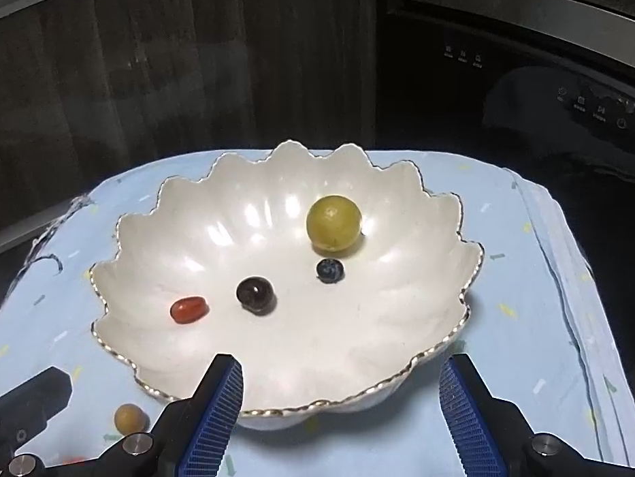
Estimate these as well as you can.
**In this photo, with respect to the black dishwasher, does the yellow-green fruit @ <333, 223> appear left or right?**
left

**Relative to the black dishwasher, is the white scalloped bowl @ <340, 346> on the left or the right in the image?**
left

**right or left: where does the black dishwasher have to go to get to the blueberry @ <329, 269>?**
left

